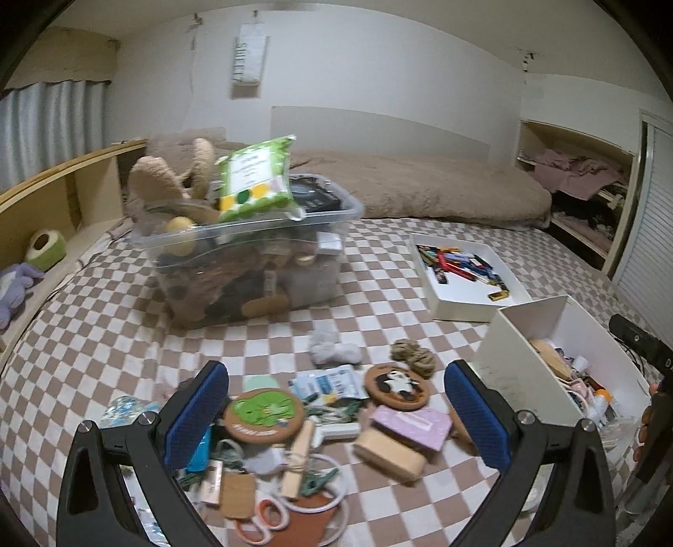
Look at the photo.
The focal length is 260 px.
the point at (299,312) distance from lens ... 48 centimeters
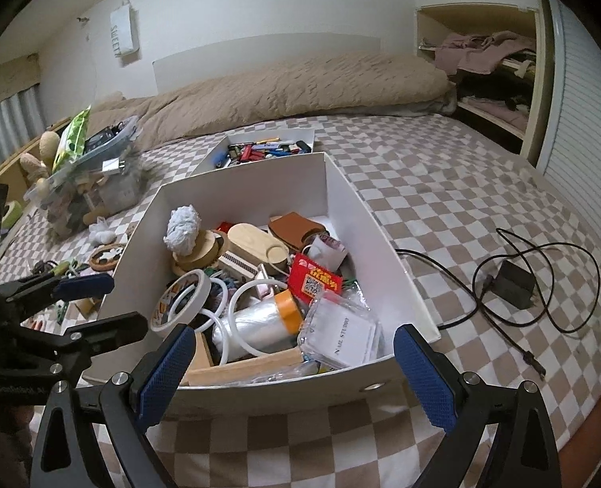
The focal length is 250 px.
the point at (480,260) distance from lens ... 31 centimeters
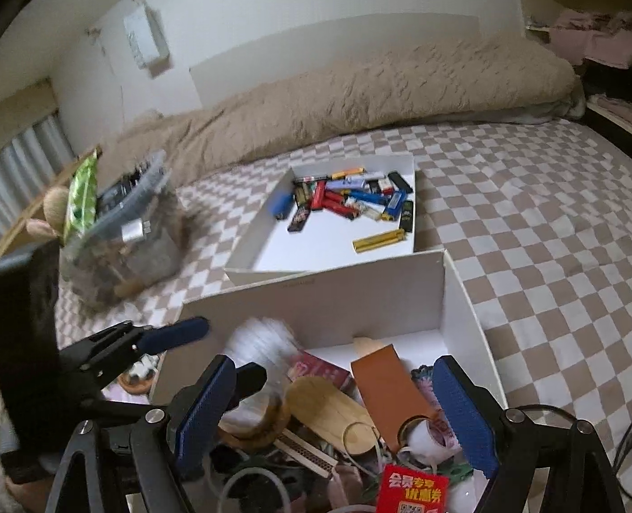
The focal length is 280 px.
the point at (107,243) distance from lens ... 44 centimeters
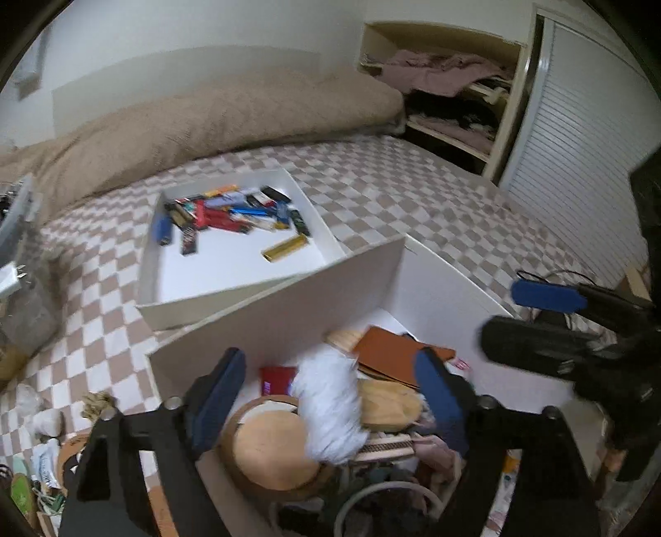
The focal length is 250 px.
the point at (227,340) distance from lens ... 18 centimeters
